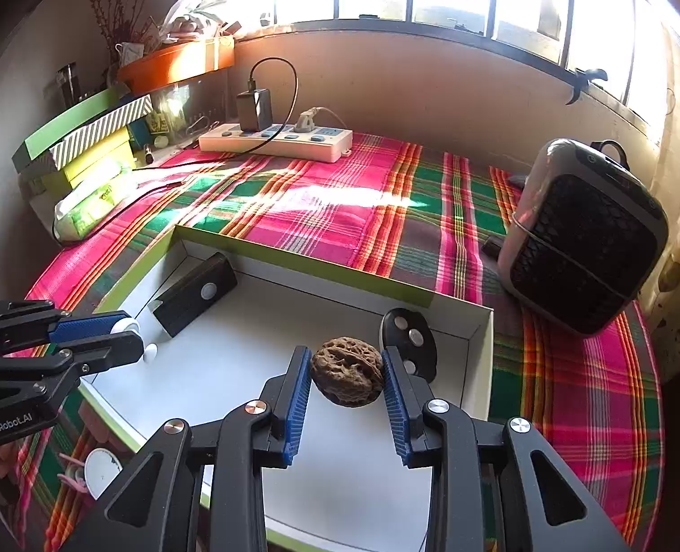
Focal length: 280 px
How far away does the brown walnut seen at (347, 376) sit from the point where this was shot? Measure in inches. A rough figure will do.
Roughly 4 inches from the viewpoint.
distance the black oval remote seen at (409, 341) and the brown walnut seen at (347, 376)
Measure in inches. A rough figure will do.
Roughly 2 inches.
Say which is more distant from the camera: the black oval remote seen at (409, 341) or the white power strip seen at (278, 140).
The white power strip is farther.
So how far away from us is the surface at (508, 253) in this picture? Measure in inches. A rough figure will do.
7 inches, roughly.
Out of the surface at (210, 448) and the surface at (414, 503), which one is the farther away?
That's the surface at (414, 503).
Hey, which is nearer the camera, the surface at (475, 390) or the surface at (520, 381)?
The closer one is the surface at (475, 390).
